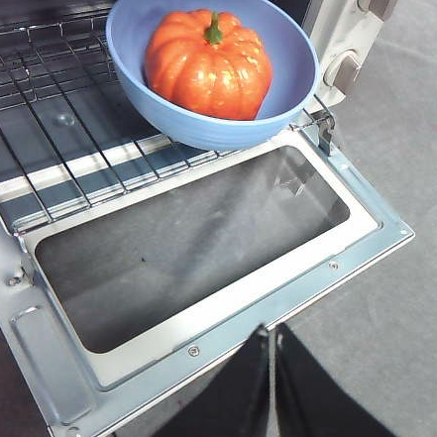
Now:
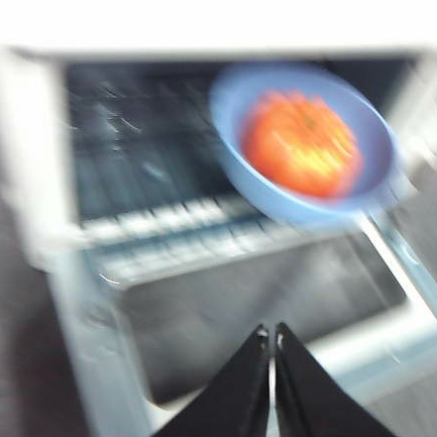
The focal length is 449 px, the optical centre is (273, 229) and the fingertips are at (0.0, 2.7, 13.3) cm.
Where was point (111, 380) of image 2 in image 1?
[44, 336]
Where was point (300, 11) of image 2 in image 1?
out of view
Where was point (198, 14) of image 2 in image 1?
out of view
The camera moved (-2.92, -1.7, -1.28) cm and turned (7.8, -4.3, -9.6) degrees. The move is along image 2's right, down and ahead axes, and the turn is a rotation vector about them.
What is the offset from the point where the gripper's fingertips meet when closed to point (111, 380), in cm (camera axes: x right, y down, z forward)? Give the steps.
Match in image 1: (44, 336)
Lens distortion: small
Without the rotation = (44, 336) rotated by (-7.8, 4.3, 9.6) degrees = (58, 360)
Shift in x = 58 − 111 = -53 px
Pixels from centre = 58 − 273 = -215 px
Depth = (focal length × move right − pixels from centre × move ahead) ÷ shift = (449 × (-2.92) − (-215) × (-1.28)) ÷ (-53) = (-1311.08 − 275.2) ÷ (-53) = -1586.28 ÷ (-53) = 29.9 cm
Right of the camera ≈ -10.6 cm
Down from the camera ≈ 9.9 cm
From the fingertips = (right, down, depth) − fingertips = (-10.6, 9.9, 29.9) − (0.0, 2.7, 13.3) = (-10.6, 7.2, 16.6) cm
Between the fingers? no
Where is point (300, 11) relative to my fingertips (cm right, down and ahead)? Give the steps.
Match in image 1: out of view, so can't triangulate
Estimated depth ≈ 25.4 cm
Right of the camera = (x − centre x) × depth ÷ focal length = (300 − 273) × 25.4 ÷ 449 = 1.5 cm
Down from the camera = (y − centre y) × depth ÷ focal length = (11 − 229) × 25.4 ÷ 449 = -12.3 cm
From the fingertips = (right, down, depth) − fingertips = (1.5, -12.3, 25.4) − (0.0, 2.7, 13.3) = (1.5, -15.0, 12.1) cm
Between the fingers? no
